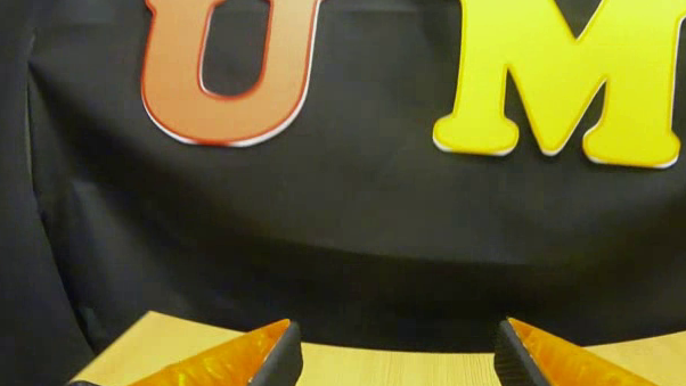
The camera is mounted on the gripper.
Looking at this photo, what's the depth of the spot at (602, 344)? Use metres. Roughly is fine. About 0.39 metres.
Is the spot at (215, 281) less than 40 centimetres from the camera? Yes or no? No.
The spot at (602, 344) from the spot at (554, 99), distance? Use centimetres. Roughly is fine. About 41 centimetres.
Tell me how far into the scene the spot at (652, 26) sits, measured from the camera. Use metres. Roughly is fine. About 0.25 metres.
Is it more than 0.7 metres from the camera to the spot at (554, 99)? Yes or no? No.
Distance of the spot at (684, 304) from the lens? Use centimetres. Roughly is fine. About 34 centimetres.
